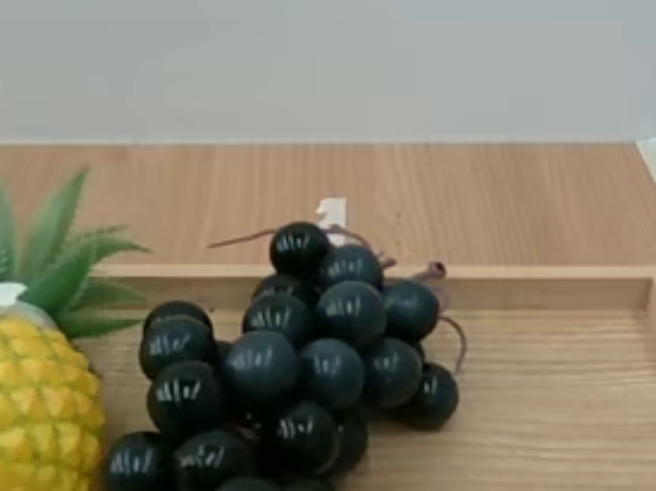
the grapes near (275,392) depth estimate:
0.24 metres
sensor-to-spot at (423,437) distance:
0.29 metres
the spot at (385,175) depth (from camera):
0.46 metres
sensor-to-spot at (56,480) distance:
0.23 metres
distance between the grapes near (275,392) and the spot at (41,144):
0.30 metres
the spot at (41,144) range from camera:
0.49 metres
